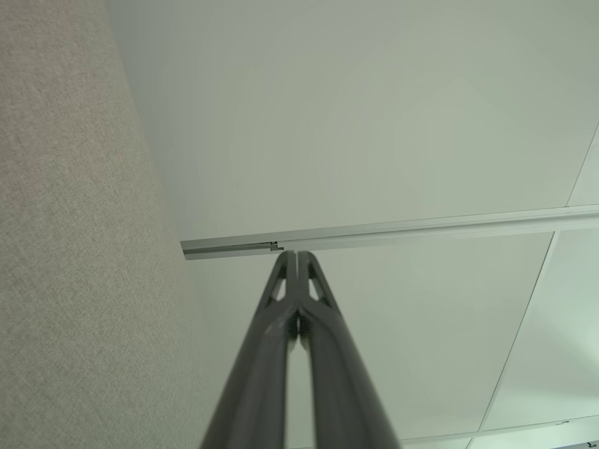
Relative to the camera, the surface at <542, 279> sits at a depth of 80 cm.
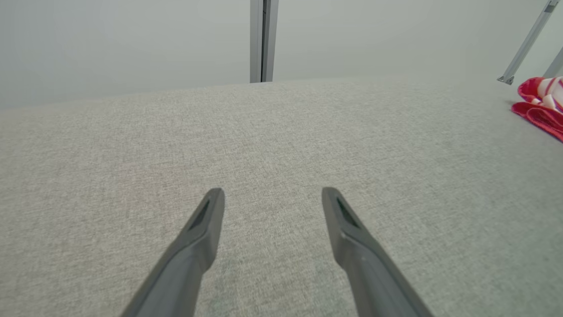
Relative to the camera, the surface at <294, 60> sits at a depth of 63 cm.
